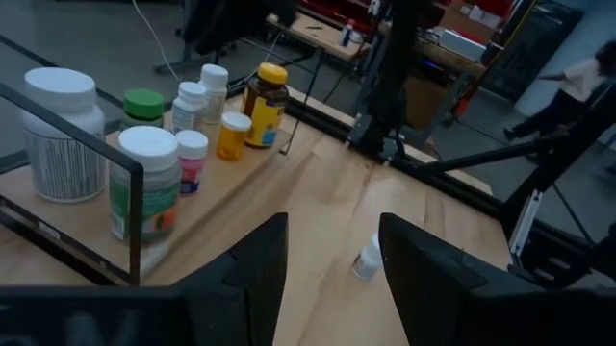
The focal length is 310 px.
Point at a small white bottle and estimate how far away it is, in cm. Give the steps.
Pixel: (189, 102)
Opposite edges: (172, 107), (204, 108)
Size in pixels = sqrt((204 - 172)**2 + (108 - 107)**2) = 32 px
True size ~ 4.6 cm
Distance = focal length * true size / size in pixels = 310 * 4.6 / 32 = 44.6 cm
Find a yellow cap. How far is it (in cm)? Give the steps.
Pixel: (272, 73)
Opposite edges: (259, 69), (286, 78)
Size in pixels = sqrt((286 - 259)**2 + (78 - 69)**2) = 28 px
True size ~ 4.5 cm
Distance = focal length * true size / size in pixels = 310 * 4.5 / 28 = 49.8 cm
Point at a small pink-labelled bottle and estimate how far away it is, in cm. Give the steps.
Pixel: (191, 138)
Opposite edges: (191, 130), (196, 191)
Size in pixels = sqrt((196 - 191)**2 + (191 - 130)**2) = 61 px
True size ~ 8.0 cm
Distance = focal length * true size / size in pixels = 310 * 8.0 / 61 = 40.7 cm
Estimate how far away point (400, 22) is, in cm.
57.1
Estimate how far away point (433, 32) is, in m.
2.202
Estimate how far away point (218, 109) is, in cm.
54.9
